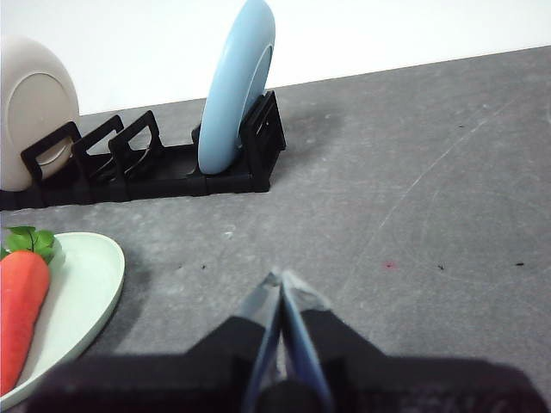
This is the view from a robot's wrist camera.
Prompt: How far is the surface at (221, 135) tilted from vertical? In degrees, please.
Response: roughly 23°

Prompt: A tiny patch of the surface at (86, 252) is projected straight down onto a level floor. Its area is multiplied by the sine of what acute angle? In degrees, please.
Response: roughly 48°

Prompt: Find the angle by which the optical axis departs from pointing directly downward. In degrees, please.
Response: roughly 57°

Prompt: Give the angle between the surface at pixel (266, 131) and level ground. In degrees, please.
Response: roughly 86°

